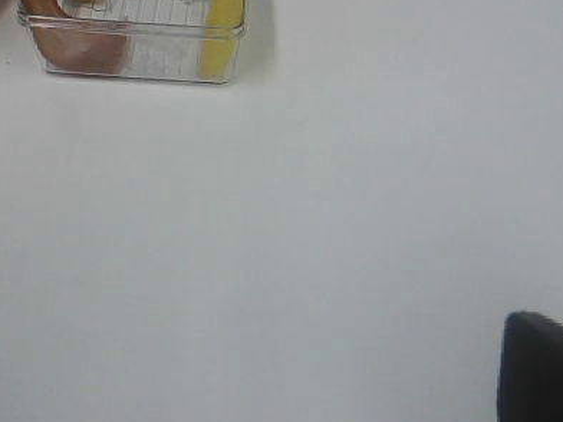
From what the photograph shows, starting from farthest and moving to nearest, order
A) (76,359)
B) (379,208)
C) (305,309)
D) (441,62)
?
(441,62)
(379,208)
(305,309)
(76,359)

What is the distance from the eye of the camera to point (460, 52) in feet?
1.585

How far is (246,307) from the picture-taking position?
0.363 meters

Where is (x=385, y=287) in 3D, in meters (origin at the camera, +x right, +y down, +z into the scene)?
(0.053, 0.039, 0.377)

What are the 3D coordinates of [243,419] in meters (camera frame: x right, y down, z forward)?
(-0.018, 0.095, 0.331)

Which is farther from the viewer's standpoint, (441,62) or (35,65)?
(441,62)

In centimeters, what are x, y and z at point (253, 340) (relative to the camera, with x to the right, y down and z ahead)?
(-1.4, 6.3, 35.3)

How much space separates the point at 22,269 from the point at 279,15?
0.246 m

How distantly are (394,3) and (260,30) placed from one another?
0.098 m

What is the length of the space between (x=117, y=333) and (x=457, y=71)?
0.275m

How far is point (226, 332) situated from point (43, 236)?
111mm

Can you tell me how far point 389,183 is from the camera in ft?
1.366

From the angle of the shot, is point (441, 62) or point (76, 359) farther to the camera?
point (441, 62)

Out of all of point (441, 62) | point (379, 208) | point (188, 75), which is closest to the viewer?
point (379, 208)

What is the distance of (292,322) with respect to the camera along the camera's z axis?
1.184ft

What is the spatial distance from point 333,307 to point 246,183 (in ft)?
0.289

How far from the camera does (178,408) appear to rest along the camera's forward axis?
331mm

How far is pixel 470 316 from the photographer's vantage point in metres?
0.374

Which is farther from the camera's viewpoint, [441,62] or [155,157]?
[441,62]

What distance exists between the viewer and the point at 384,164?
1.391 ft

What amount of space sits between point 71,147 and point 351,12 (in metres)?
0.216

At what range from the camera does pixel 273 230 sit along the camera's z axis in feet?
1.281

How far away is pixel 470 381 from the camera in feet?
1.163
